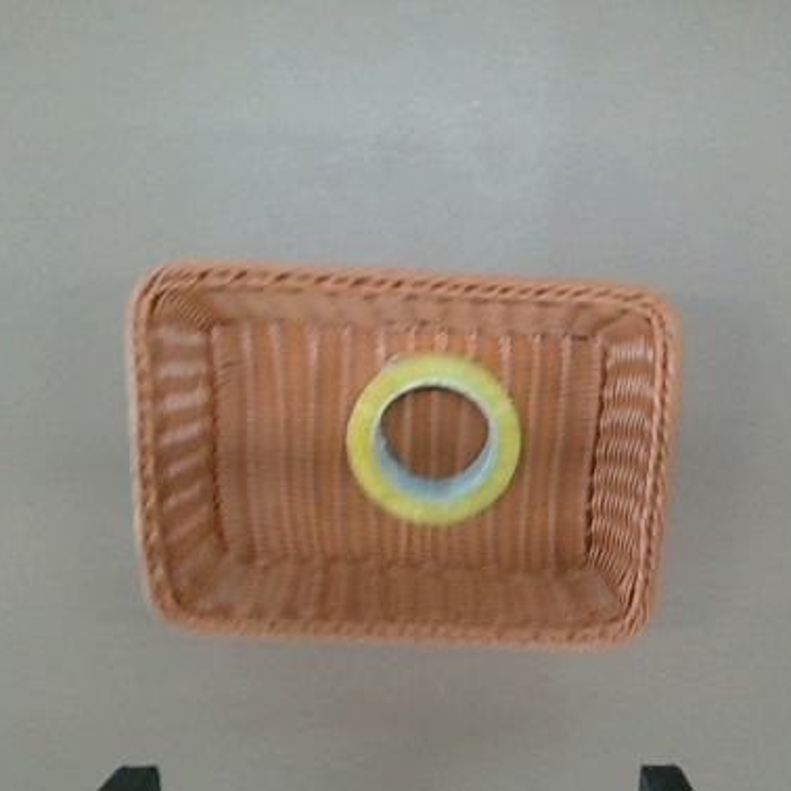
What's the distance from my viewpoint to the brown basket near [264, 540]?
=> 59.3 cm
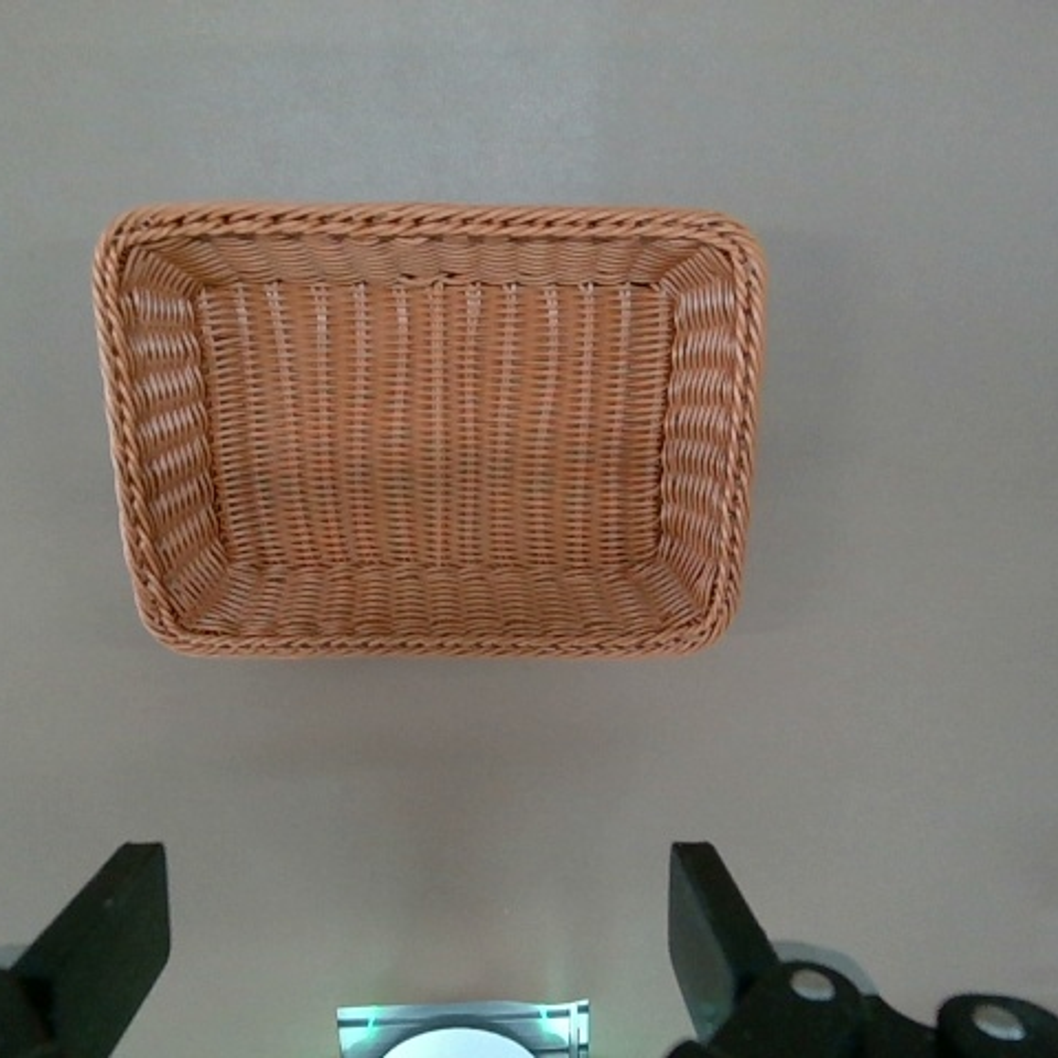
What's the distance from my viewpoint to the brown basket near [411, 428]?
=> 51.1 cm
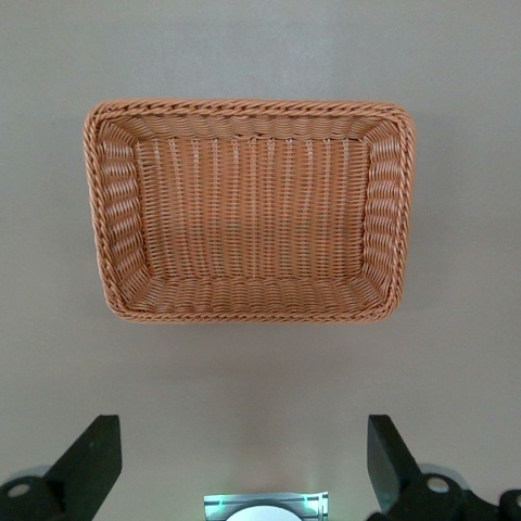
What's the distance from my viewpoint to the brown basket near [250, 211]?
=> 51.1 cm
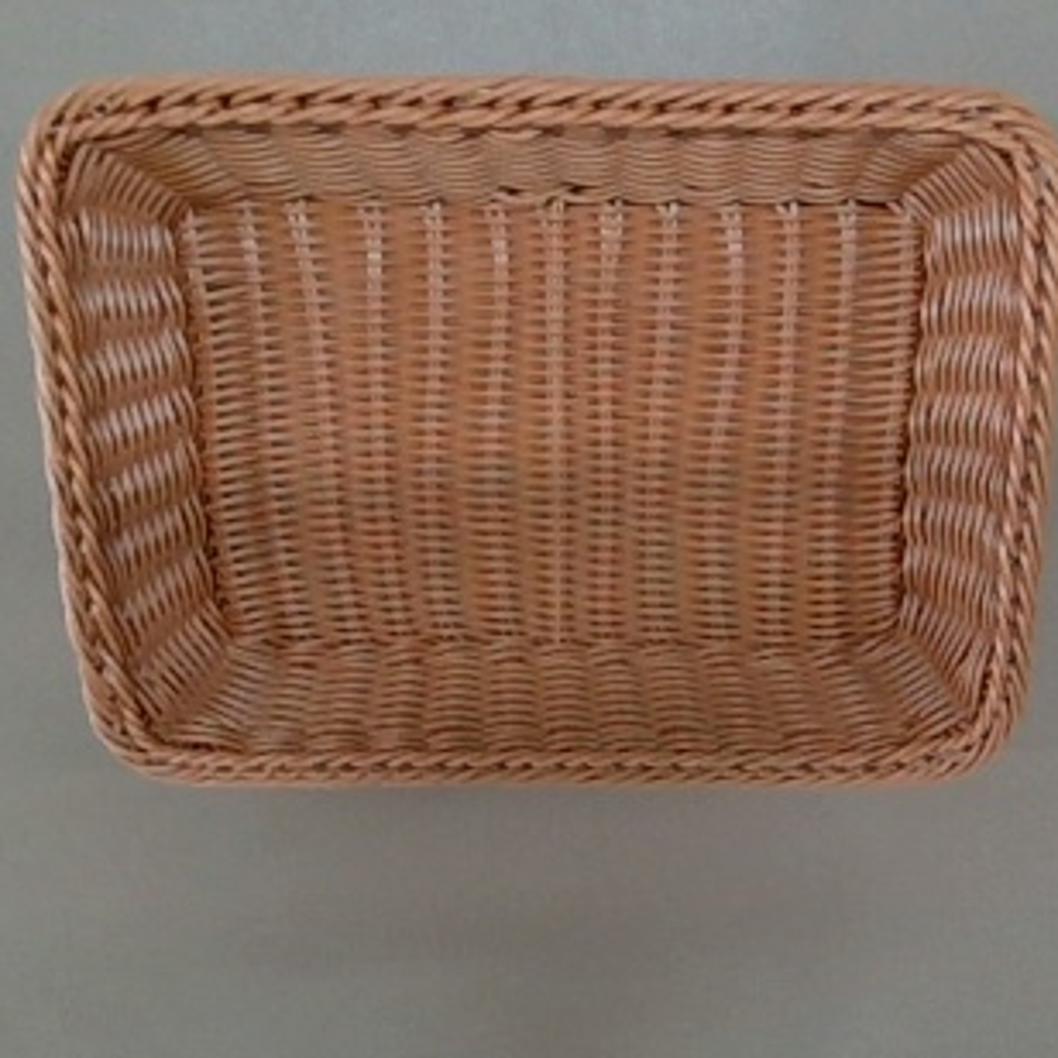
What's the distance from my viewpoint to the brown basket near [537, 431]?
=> 51.1 cm
